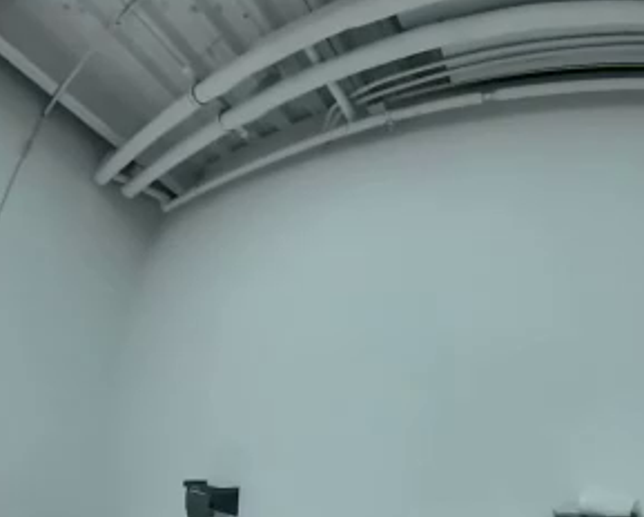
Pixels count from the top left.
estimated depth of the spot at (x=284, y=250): 1.41 m
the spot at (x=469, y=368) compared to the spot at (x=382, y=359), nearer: The spot at (x=469, y=368)
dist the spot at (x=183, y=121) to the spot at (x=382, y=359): 1.73 m
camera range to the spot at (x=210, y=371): 1.28 m
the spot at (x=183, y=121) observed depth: 1.93 m
